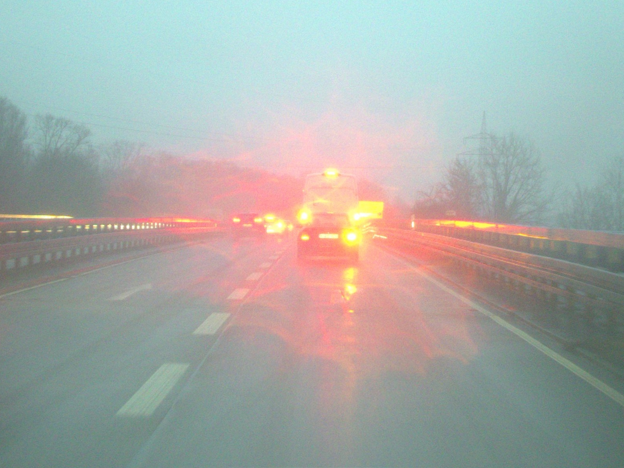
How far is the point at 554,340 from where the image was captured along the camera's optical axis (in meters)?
15.1

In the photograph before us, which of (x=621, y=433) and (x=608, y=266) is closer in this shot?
(x=621, y=433)

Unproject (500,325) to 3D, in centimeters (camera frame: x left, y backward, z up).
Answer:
(-247, -1756, -119)

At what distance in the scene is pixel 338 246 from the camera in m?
35.4

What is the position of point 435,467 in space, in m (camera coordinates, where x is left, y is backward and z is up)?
(-0.73, -7.90, -1.36)

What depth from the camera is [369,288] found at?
116 feet

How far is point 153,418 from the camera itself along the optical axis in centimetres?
975

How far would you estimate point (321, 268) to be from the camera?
35.3 meters

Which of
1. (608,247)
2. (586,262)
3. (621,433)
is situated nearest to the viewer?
(621,433)

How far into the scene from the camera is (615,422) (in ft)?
32.2

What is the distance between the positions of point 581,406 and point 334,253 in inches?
980

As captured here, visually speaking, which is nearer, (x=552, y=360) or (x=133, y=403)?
(x=133, y=403)

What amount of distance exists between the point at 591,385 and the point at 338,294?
23.4m

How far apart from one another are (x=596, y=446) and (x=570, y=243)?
11.8 m

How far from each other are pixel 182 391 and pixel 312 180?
3449cm

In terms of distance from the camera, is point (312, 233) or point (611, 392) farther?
point (312, 233)

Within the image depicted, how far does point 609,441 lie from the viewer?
9.12 metres

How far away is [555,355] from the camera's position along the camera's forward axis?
1398 centimetres

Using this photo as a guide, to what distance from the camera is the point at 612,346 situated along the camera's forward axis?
1388 cm

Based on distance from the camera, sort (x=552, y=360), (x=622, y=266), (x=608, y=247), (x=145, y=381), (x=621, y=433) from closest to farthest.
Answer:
(x=621, y=433) → (x=145, y=381) → (x=552, y=360) → (x=622, y=266) → (x=608, y=247)

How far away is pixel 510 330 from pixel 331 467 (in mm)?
9630

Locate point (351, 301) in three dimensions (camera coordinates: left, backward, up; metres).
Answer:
(-1.04, -35.27, -1.76)

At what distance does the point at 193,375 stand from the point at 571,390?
3.30 meters
